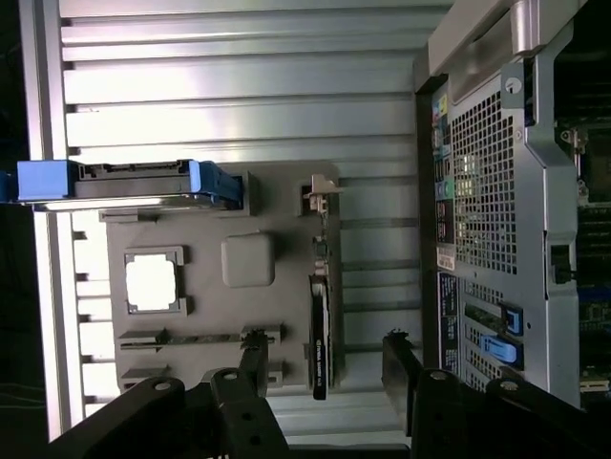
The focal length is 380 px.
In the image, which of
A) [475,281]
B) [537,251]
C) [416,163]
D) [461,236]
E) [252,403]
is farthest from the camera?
[416,163]

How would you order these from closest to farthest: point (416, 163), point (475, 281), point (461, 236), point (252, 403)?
point (252, 403), point (475, 281), point (461, 236), point (416, 163)

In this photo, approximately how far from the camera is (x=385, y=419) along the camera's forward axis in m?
0.363

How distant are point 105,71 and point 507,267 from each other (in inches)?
14.94

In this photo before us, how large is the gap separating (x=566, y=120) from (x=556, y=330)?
0.234 m

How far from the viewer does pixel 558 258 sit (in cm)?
19.0

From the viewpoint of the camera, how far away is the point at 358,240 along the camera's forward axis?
0.357 meters

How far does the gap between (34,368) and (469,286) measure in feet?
4.638

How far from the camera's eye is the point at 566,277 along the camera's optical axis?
0.187 m

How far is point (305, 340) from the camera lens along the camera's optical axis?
356mm

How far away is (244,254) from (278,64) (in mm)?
220

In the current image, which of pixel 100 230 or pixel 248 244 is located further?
pixel 100 230

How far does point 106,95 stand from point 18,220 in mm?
1119

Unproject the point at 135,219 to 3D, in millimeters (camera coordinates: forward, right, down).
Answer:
(313, -142, -12)

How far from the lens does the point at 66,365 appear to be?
0.363 meters

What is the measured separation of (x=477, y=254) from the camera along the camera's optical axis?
26.3 centimetres

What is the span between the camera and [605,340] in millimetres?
343

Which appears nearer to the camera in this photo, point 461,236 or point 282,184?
point 461,236

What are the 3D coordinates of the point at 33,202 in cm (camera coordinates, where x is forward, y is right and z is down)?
(20.0, -14.6, -1.7)

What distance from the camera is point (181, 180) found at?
0.200 metres

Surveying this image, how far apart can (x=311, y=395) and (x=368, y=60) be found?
32.2 cm

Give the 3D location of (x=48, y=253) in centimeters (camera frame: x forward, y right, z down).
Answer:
(35.6, -24.5, 1.9)

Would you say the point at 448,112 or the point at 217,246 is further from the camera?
the point at 217,246
